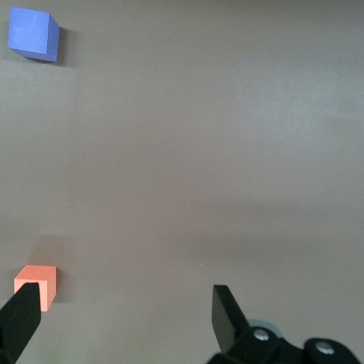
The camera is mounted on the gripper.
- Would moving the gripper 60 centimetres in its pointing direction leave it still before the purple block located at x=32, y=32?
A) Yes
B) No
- B
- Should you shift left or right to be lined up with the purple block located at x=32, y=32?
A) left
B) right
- A
